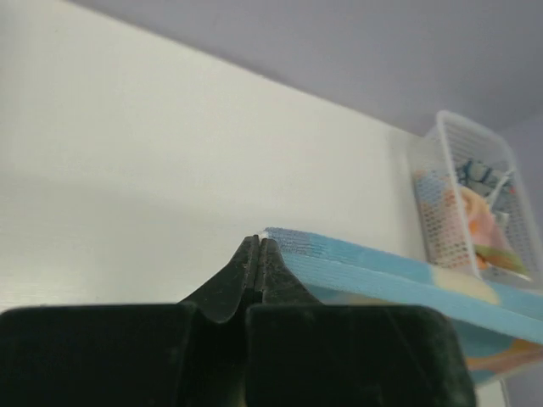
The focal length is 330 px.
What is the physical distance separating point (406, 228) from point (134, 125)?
1.743 ft

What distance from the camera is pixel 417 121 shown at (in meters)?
0.736

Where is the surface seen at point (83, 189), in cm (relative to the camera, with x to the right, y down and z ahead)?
(-22.6, -2.2, 39.1)

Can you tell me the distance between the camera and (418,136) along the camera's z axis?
2.590 ft

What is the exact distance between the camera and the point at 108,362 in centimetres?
3.1

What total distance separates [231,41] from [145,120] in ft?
0.615

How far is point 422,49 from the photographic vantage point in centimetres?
54.9

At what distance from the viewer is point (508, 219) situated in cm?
70.3

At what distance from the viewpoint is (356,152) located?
2.207ft

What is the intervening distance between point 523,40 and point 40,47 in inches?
28.54

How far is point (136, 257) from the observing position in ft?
1.294

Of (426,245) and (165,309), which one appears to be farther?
(426,245)

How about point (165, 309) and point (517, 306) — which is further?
point (517, 306)

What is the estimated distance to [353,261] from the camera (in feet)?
0.561

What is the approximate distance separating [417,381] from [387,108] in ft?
2.398

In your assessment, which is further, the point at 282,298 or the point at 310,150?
the point at 310,150

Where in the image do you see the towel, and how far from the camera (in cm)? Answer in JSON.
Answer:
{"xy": [383, 280], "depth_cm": 16.6}

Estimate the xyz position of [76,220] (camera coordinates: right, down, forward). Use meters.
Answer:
(-0.225, 0.013, 0.376)
